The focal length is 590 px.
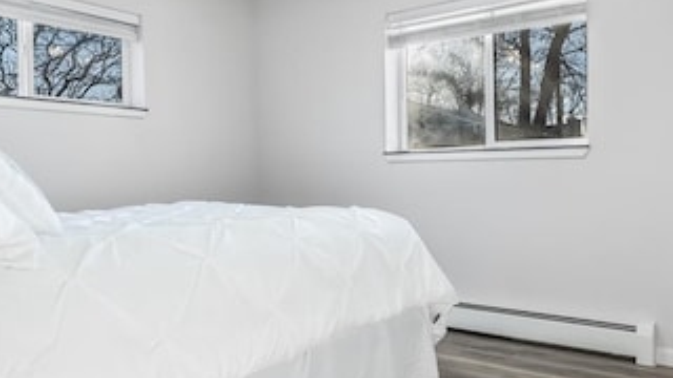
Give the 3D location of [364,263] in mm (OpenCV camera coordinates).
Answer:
(103, 261, 2020)

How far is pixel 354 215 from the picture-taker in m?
2.27

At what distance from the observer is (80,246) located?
4.68 feet

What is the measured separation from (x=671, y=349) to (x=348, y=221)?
70.6 inches

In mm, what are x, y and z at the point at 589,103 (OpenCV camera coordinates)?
(1318, -436, 3016)

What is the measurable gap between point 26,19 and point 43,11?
101 millimetres

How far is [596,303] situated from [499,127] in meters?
1.15

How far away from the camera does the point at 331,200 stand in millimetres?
4122

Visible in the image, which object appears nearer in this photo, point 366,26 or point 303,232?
point 303,232

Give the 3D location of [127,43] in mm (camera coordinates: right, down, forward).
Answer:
(-1284, -895, 3815)

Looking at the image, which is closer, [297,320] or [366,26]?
[297,320]

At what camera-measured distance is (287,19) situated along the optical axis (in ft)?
14.2

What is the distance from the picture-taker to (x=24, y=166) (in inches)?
129

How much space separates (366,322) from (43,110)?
2365 mm

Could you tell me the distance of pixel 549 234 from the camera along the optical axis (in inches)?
124

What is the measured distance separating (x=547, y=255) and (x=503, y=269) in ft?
0.92

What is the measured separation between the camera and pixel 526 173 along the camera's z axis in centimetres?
323

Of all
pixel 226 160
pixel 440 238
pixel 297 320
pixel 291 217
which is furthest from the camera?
pixel 226 160

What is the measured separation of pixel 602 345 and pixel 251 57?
3102 mm

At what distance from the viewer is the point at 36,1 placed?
132 inches

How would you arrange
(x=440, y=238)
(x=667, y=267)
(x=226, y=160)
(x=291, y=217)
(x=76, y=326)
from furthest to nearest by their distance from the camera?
(x=226, y=160), (x=440, y=238), (x=667, y=267), (x=291, y=217), (x=76, y=326)

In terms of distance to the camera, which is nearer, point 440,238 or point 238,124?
point 440,238

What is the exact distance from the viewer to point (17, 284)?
1.20 m
